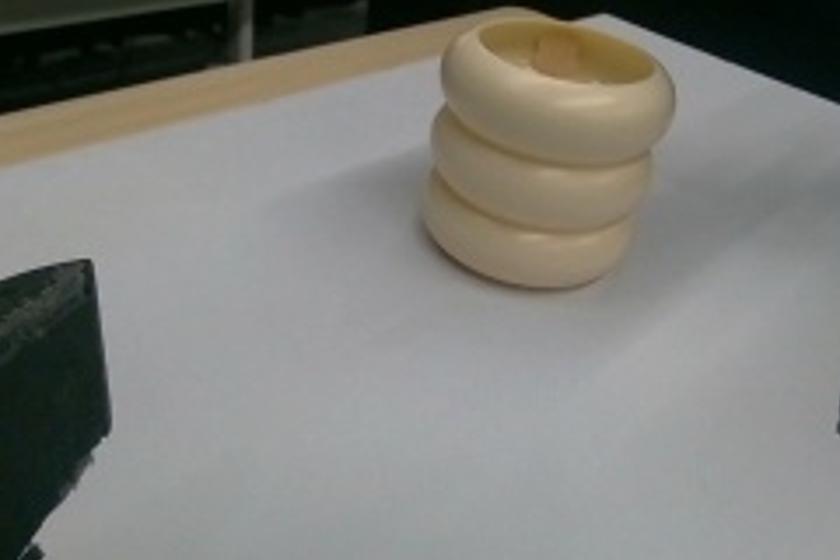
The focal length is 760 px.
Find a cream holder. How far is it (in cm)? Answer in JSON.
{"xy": [551, 120], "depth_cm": 30.0}
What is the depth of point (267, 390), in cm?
28.4
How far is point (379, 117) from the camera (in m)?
0.48
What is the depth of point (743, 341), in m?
0.34
